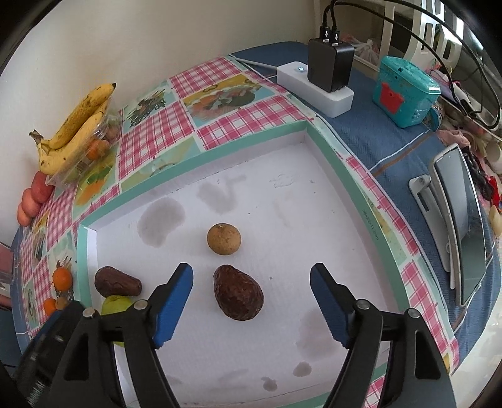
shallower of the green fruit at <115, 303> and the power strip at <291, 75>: The green fruit.
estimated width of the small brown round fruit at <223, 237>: 3 cm.
